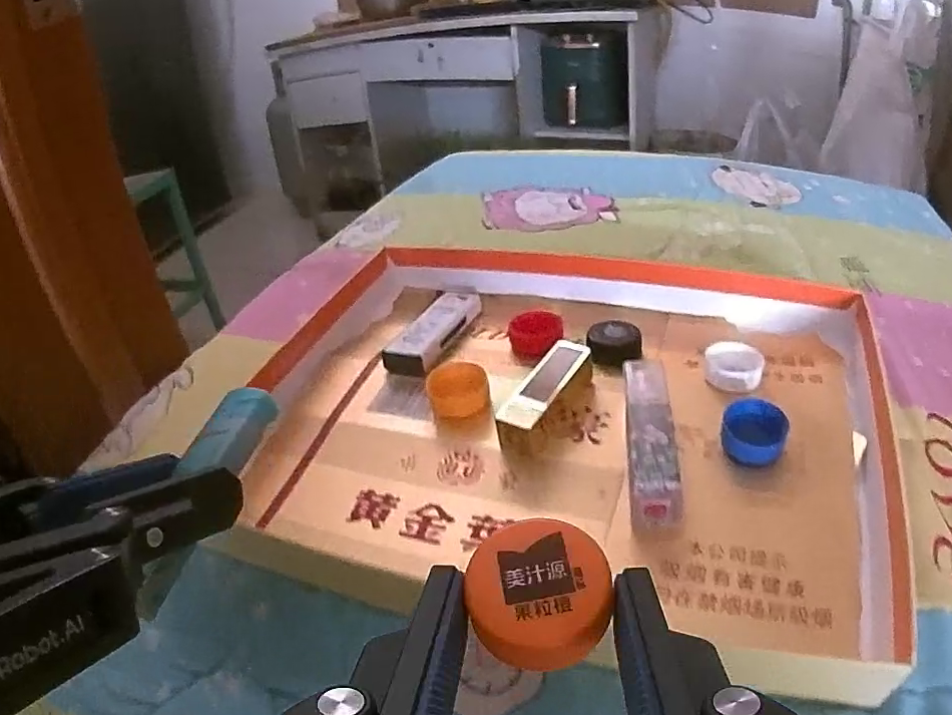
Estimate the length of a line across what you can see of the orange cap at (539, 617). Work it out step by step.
Actual size ~ 3.1 cm
Endpoints: (539, 518), (539, 672)
Size in pixels = 672 - 518 = 154 px
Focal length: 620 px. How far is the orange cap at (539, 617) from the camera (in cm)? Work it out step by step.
Depth = focal length * actual size / size in pixels = 620 * 3.1 / 154 = 12.5 cm
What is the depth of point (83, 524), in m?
0.110
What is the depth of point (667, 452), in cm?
24.3
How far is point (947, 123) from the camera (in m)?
1.178
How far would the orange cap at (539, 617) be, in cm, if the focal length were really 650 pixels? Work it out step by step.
Depth = focal length * actual size / size in pixels = 650 * 3.1 / 154 = 13.1 cm
